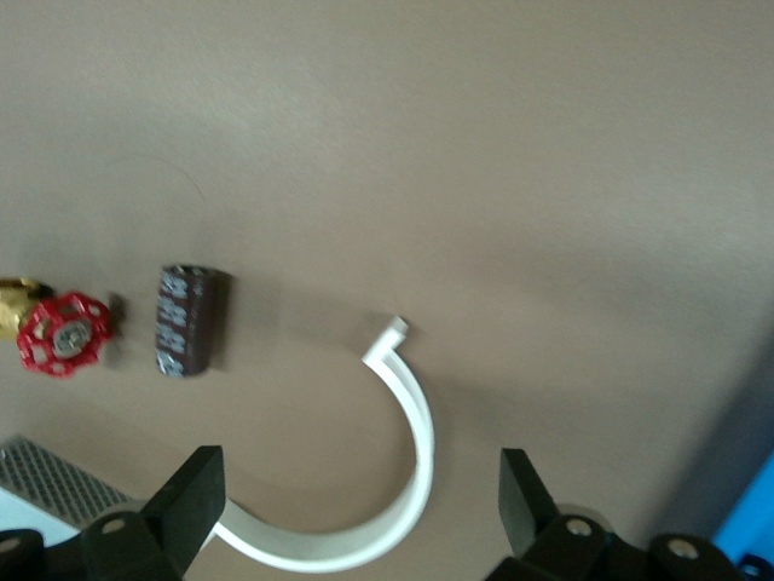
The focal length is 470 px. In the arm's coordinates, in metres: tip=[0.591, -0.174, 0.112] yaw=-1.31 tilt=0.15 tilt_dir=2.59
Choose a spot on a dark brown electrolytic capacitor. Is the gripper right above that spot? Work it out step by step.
Dark brown electrolytic capacitor: at (189, 287)
Going straight down, the gripper lands at: (390, 378)
Gap right in the image ≈ -0.110 m
Gap up in the image ≈ 0.049 m
Image right, in the arm's axes = (cos(yaw), sin(yaw)) = (cos(-1.31), sin(-1.31)) = (0.258, -0.966)
Image up, in the arm's axes = (-sin(yaw), cos(yaw)) = (0.966, 0.258)
Move = gap right × image right + gap up × image up = -0.110 × (0.258, -0.966) + 0.049 × (0.966, 0.258) = (0.019, 0.119) m
Goal = tip + move = (0.591, -0.174) + (0.019, 0.119) = (0.610, -0.055) m
Length of the move = √(0.019² + 0.119²) = 0.121 m
Lined up (within 0.02 m)? 0.121 ≥ 0.02, so no
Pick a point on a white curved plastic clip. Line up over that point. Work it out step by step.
White curved plastic clip: at (278, 547)
Going straight down, the gripper lands at: (390, 378)
Gap right in the image ≈ -0.075 m
Gap up in the image ≈ -0.123 m
Image right, in the arm's axes = (cos(yaw), sin(yaw)) = (cos(-1.31), sin(-1.31)) = (0.258, -0.966)
Image up, in the arm's axes = (-sin(yaw), cos(yaw)) = (0.966, 0.258)
Move = gap right × image right + gap up × image up = -0.075 × (0.258, -0.966) + (-0.123) × (0.966, 0.258) = (-0.138, 0.041) m
Goal = tip + move = (0.591, -0.174) + (-0.138, 0.041) = (0.453, -0.133) m
Length of the move = √((-0.138)² + 0.041²) = 0.144 m
Lined up before moving (within 0.02 m)? 0.144 ≥ 0.02, so no
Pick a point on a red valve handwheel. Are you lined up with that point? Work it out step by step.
Red valve handwheel: at (65, 332)
Going straight down, the gripper lands at: (390, 378)
Gap right in the image ≈ -0.185 m
Gap up in the image ≈ 0.024 m
Image right, in the arm's axes = (cos(yaw), sin(yaw)) = (cos(-1.31), sin(-1.31)) = (0.258, -0.966)
Image up, in the arm's axes = (-sin(yaw), cos(yaw)) = (0.966, 0.258)
Move = gap right × image right + gap up × image up = -0.185 × (0.258, -0.966) + 0.024 × (0.966, 0.258) = (-0.025, 0.185) m
Goal = tip + move = (0.591, -0.174) + (-0.025, 0.185) = (0.566, 0.011) m
Length of the move = √((-0.025)² + 0.185²) = 0.187 m
Lined up (within 0.02 m)? 0.187 ≥ 0.02, so no
